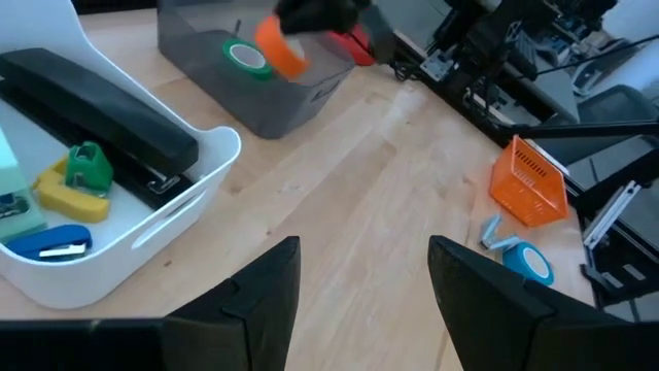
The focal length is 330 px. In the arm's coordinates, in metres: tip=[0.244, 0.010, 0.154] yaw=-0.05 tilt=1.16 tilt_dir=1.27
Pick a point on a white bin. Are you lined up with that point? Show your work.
White bin: pixel (65, 284)
Where the gripper would land if it went straight down: (222, 368)
Error right in the image ≈ -0.094 m
Error up in the image ≈ 0.014 m
Image right, in the arm's axes = (cos(yaw), sin(yaw)) = (cos(-0.05), sin(-0.05)) = (0.999, -0.050)
Image up, in the arm's axes = (-sin(yaw), cos(yaw)) = (0.050, 0.999)
Move = error right × image right + error up × image up = -0.094 × (0.999, -0.050) + 0.014 × (0.050, 0.999) = (-0.093, 0.019) m
Target = tip + move = (0.244, 0.010) + (-0.093, 0.019) = (0.151, 0.029) m
Distance to move = √((-0.093)² + 0.019²) = 0.095 m
Lined up (within 0.02 m)? 0.095 ≥ 0.02, so no
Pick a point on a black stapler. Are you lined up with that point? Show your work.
Black stapler: pixel (74, 103)
Where the gripper would land if it went straight down: (222, 368)
Error right in the image ≈ -0.145 m
Error up in the image ≈ 0.131 m
Image right, in the arm's axes = (cos(yaw), sin(yaw)) = (cos(-0.05), sin(-0.05)) = (0.999, -0.050)
Image up, in the arm's axes = (-sin(yaw), cos(yaw)) = (0.050, 0.999)
Move = error right × image right + error up × image up = -0.145 × (0.999, -0.050) + 0.131 × (0.050, 0.999) = (-0.138, 0.138) m
Target = tip + move = (0.244, 0.010) + (-0.138, 0.138) = (0.106, 0.148) m
Distance to move = √((-0.138)² + 0.138²) = 0.195 m
Lined up (within 0.02 m)? 0.195 ≥ 0.02, so no
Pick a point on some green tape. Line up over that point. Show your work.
Green tape: pixel (243, 53)
Where the gripper would land if it went straight down: (222, 368)
Error right in the image ≈ -0.058 m, ignoring height (the point only appears right of the landing spot because of the viewpoint)
Error up in the image ≈ 0.323 m
Image right, in the arm's axes = (cos(yaw), sin(yaw)) = (cos(-0.05), sin(-0.05)) = (0.999, -0.050)
Image up, in the arm's axes = (-sin(yaw), cos(yaw)) = (0.050, 0.999)
Move = error right × image right + error up × image up = -0.058 × (0.999, -0.050) + 0.323 × (0.050, 0.999) = (-0.042, 0.326) m
Target = tip + move = (0.244, 0.010) + (-0.042, 0.326) = (0.202, 0.336) m
Distance to move = √((-0.042)² + 0.326²) = 0.329 m
Lined up to begin with (within 0.02 m)? 0.329 ≥ 0.02, so no
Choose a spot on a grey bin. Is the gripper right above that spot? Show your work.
Grey bin: pixel (273, 103)
Where the gripper would land if it went straight down: (222, 368)
Error right in the image ≈ -0.015 m, ignoring height (the point only appears right of the landing spot because of the viewpoint)
Error up in the image ≈ 0.224 m
Image right, in the arm's axes = (cos(yaw), sin(yaw)) = (cos(-0.05), sin(-0.05)) = (0.999, -0.050)
Image up, in the arm's axes = (-sin(yaw), cos(yaw)) = (0.050, 0.999)
Move = error right × image right + error up × image up = -0.015 × (0.999, -0.050) + 0.224 × (0.050, 0.999) = (-0.004, 0.225) m
Target = tip + move = (0.244, 0.010) + (-0.004, 0.225) = (0.240, 0.235) m
Distance to move = √((-0.004)² + 0.225²) = 0.225 m
Lined up (within 0.02 m)? 0.225 ≥ 0.02, so no
